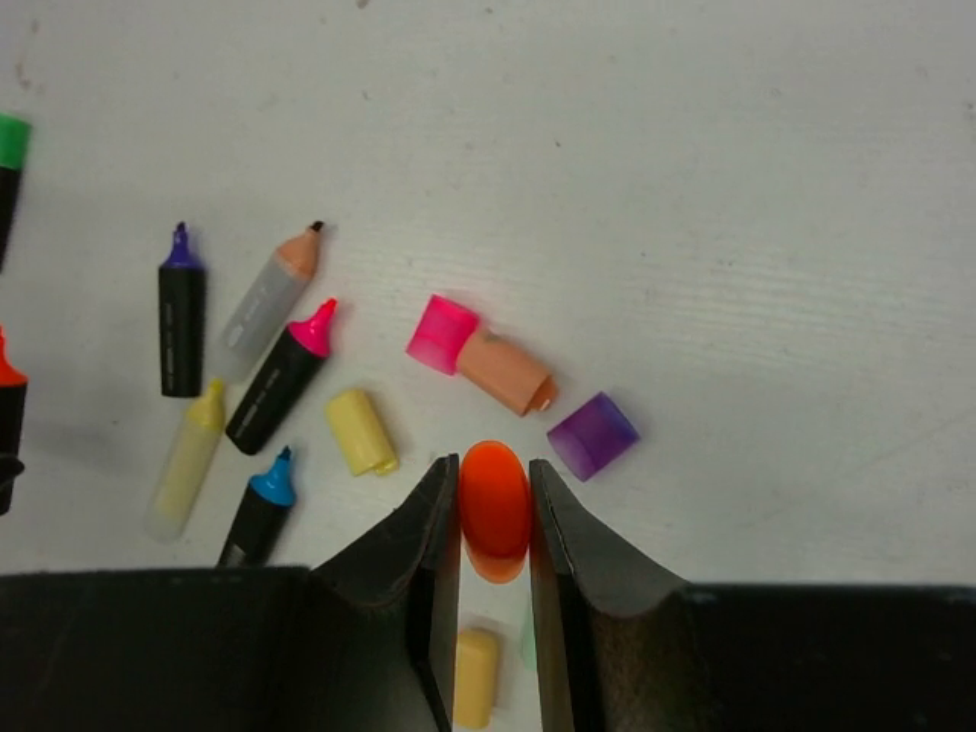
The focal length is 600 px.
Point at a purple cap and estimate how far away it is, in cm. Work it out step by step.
Pixel: (595, 435)
Endpoints: (563, 459), (622, 413)
Apparent size = √((622 - 563)² + (459 - 413)²) = 75 px
Real size ≈ 3.1 cm
Depth = focal length · real size / apparent size = 600 · 3.1 / 75 = 24.8 cm
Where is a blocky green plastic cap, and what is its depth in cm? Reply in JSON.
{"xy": [11, 159], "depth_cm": 38.8}
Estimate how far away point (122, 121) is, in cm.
36.3
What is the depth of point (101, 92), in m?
0.37
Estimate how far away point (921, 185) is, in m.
0.22
